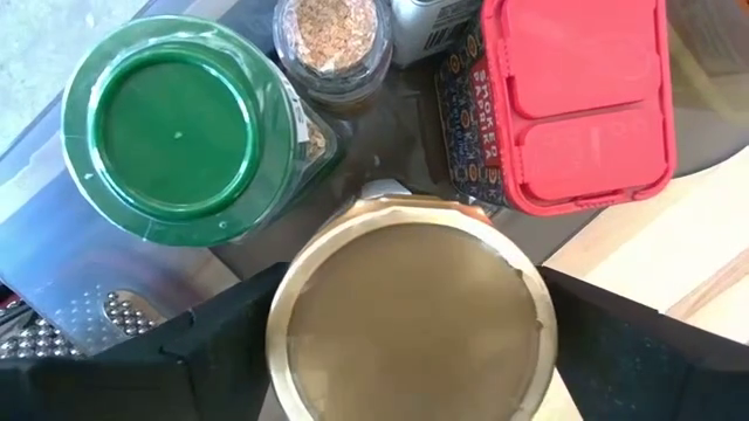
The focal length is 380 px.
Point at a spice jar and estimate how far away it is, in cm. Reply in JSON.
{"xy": [331, 33], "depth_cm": 11.1}
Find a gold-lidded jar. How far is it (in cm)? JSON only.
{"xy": [412, 321], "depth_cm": 8.0}
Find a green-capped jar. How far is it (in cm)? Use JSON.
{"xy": [199, 145], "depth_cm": 7.4}
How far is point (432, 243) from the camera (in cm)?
7.9
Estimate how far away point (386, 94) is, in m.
0.178
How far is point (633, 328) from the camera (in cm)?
6.9
